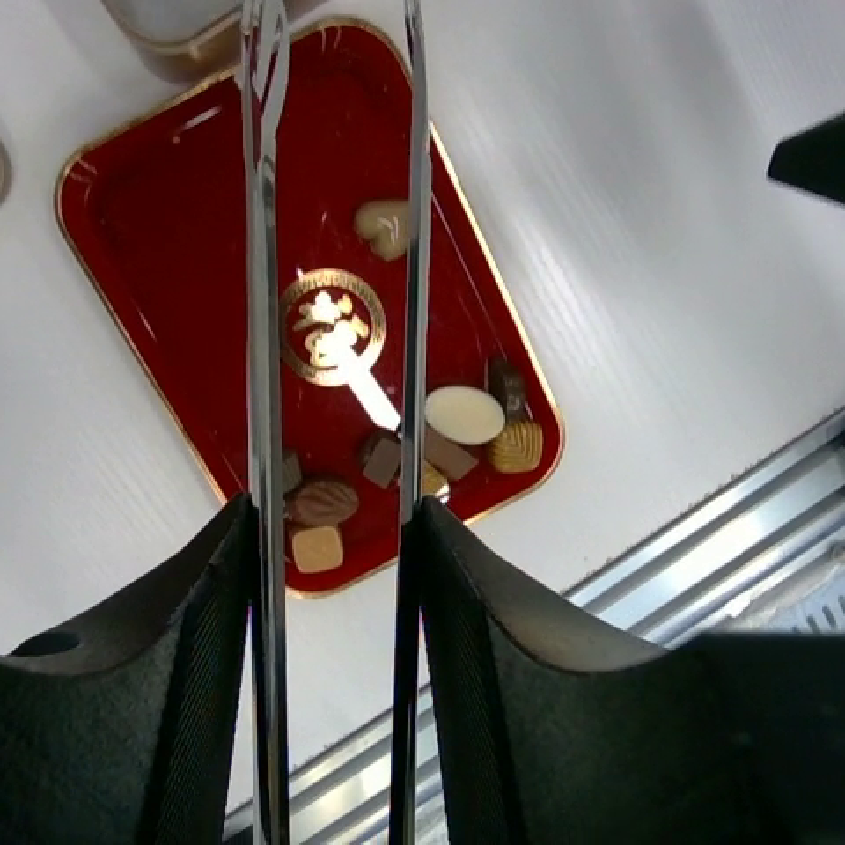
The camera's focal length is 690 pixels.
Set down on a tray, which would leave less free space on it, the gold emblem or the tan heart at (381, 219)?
the gold emblem
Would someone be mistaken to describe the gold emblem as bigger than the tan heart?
no
